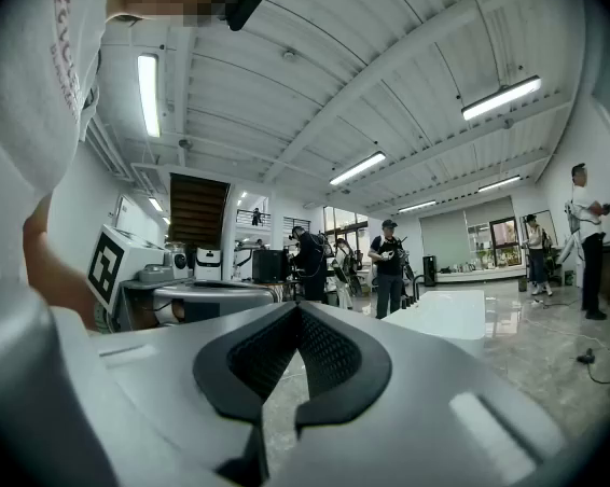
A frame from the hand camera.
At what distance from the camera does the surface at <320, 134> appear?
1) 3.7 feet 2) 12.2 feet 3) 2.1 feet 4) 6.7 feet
4
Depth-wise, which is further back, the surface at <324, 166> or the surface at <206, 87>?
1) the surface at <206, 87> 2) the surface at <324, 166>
2
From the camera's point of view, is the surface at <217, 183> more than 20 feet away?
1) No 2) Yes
1
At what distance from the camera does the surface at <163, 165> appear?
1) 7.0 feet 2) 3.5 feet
1
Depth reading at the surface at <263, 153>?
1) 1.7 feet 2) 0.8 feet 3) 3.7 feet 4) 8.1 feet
4
